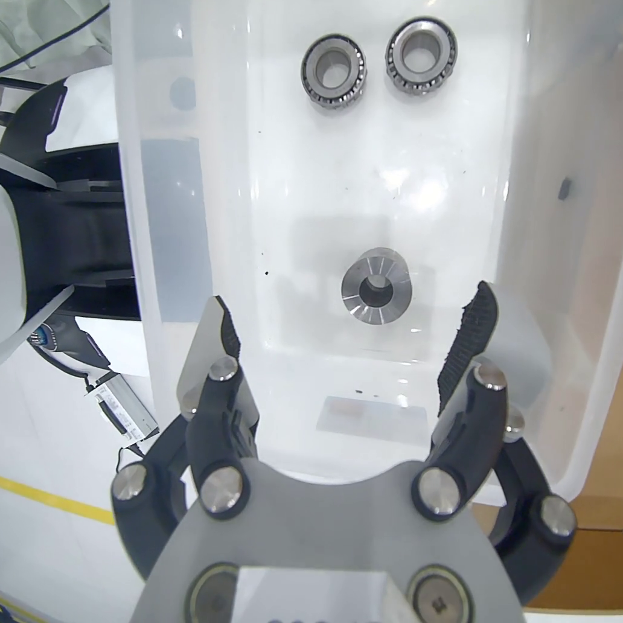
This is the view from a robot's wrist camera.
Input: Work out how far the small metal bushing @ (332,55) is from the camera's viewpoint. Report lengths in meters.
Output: 0.162 meters
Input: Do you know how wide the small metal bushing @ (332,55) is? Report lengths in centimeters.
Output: 3.8 centimeters
